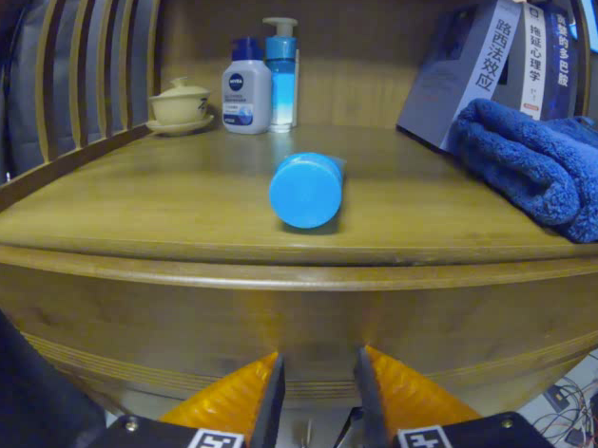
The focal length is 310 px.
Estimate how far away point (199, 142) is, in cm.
29.8
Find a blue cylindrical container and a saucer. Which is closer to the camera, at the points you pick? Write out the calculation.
Blue cylindrical container: pixel (307, 188), depth ≈ 12.4 cm
Saucer: pixel (180, 127), depth ≈ 32.0 cm
Compare the depths: 12.4 < 32.0
Closer to the camera: blue cylindrical container
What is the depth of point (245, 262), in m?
0.123
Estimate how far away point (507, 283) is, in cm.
12.6
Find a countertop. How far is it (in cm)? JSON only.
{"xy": [164, 205], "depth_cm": 15.3}
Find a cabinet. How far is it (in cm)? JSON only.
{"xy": [317, 328], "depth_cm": 13.0}
